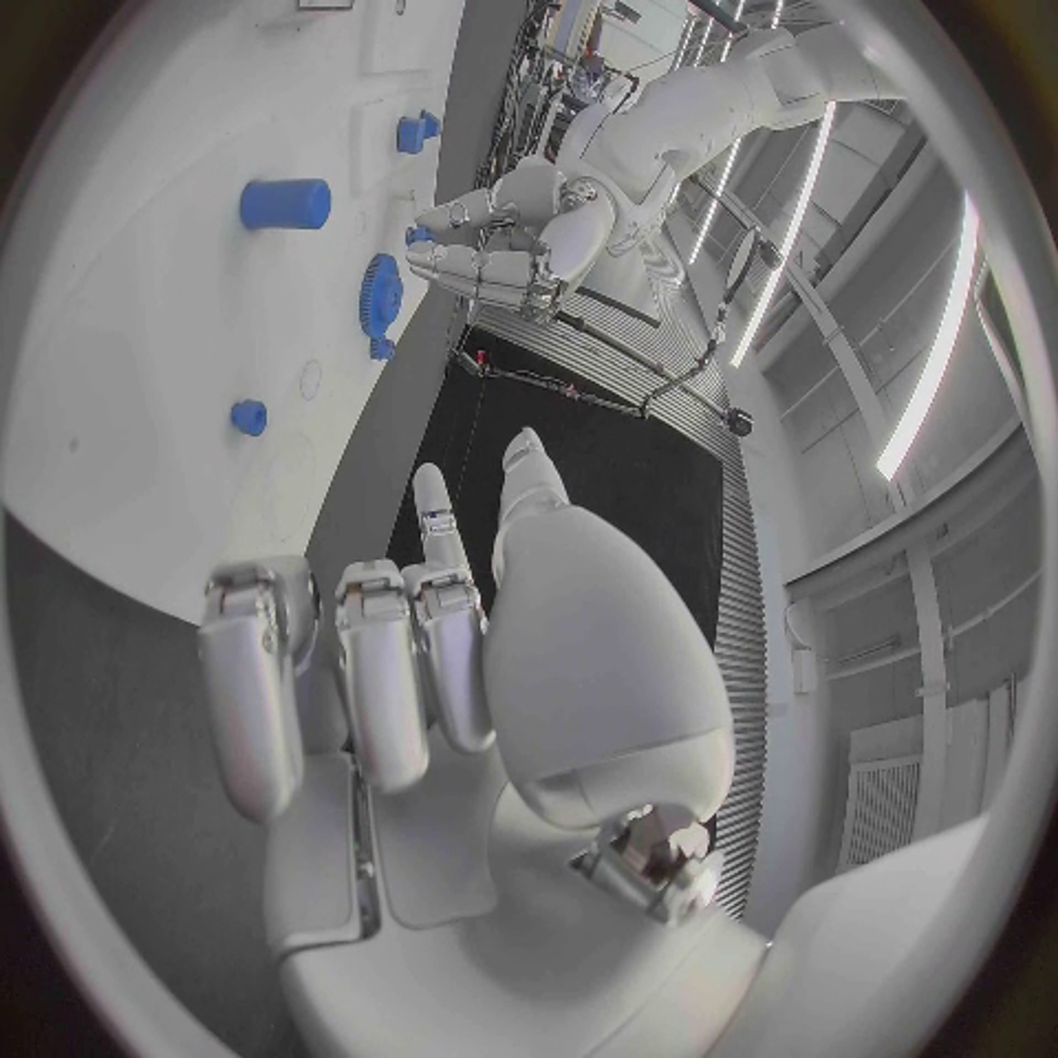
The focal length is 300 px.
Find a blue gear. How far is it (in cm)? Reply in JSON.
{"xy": [378, 294], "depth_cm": 20.7}
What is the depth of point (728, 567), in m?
1.026
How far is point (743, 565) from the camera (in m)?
1.055
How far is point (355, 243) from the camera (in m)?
0.162
